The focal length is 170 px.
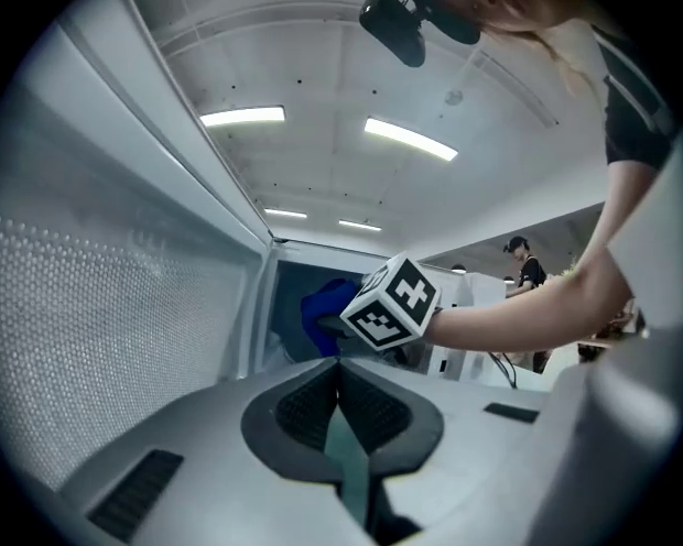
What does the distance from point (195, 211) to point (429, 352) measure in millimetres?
353

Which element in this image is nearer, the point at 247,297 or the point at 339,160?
the point at 247,297

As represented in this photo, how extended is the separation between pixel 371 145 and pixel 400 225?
3352 millimetres

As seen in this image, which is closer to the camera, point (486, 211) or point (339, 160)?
point (486, 211)

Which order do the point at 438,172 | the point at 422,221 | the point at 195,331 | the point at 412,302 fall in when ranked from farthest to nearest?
the point at 422,221 > the point at 438,172 > the point at 412,302 > the point at 195,331

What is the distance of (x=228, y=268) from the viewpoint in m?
0.139

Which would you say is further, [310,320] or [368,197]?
[368,197]

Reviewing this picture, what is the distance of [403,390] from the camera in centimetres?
6.3

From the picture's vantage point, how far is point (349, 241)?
5.815m

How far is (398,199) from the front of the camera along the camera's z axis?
4667mm

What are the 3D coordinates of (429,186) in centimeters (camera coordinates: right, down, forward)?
(224.5, -222.0, 373.6)

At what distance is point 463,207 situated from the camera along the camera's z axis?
3.107 m

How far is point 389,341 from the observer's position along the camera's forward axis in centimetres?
17.4

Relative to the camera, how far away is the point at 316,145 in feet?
10.068

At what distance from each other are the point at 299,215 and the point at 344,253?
16.686 feet

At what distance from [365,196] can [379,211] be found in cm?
84.8

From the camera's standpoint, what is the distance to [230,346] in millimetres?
158

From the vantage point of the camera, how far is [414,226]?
16.832 ft

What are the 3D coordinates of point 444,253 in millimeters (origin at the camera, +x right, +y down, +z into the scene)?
(2547, -484, 3754)

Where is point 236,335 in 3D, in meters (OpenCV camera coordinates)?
(-0.125, 0.074, 0.171)

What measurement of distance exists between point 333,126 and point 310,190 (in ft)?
8.622

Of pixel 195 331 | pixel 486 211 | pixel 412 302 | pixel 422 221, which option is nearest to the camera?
pixel 195 331

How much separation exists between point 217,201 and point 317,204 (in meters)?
5.827
